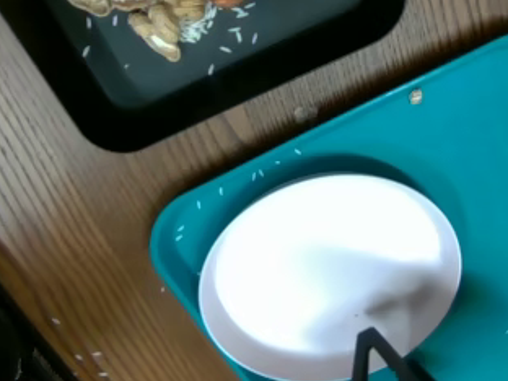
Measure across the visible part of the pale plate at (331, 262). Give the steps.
True span ≈ 18.5 cm
Edge pixels: (209, 330), (448, 224)
Span in the image = √((448 - 209)² + (330 - 224)²) = 261 px
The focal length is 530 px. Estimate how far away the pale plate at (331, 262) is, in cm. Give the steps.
Distance from the camera = focal length × true span / span in the image = 530 × 18.5 / 261 = 37.6 cm
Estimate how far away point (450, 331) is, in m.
0.432
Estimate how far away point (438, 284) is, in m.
0.390
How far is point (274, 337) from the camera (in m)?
0.406
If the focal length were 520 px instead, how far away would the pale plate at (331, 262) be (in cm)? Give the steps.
Distance from the camera = focal length × true span / span in the image = 520 × 18.5 / 261 = 36.9 cm
